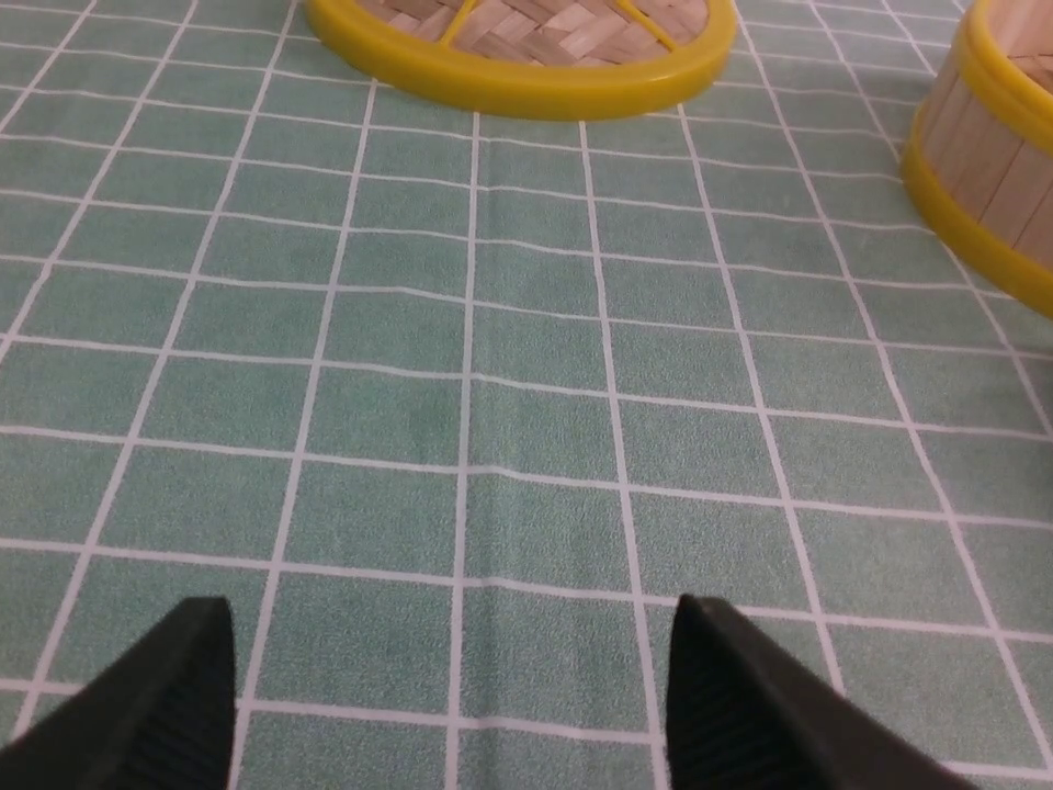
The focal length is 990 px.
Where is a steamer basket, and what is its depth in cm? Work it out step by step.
Location: (527, 58)
Endpoints: (346, 60), (726, 60)
Apparent span = 726 - 346 = 380 px
Real span ≈ 18.4 cm
Distance = focal length · real span / apparent span = 990 · 18.4 / 380 = 47.9 cm
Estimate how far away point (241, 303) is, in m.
0.344
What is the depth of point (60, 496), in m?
0.277
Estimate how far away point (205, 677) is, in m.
0.103
